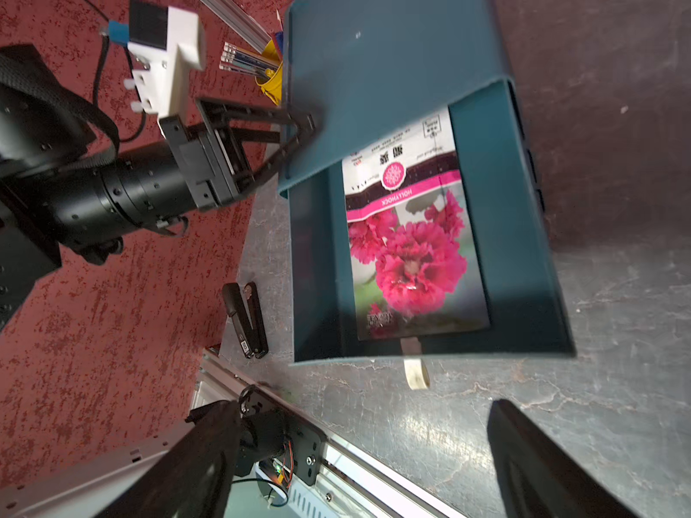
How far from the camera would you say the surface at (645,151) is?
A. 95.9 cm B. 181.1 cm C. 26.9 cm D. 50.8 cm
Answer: C.
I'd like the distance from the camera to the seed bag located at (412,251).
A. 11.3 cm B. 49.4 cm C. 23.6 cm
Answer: C.
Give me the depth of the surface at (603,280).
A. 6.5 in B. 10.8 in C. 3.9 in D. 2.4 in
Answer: B.
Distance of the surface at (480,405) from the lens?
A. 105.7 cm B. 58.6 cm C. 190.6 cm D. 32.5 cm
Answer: D.
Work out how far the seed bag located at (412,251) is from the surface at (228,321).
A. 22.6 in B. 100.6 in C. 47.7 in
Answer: A.
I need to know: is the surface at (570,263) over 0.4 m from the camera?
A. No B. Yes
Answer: A.
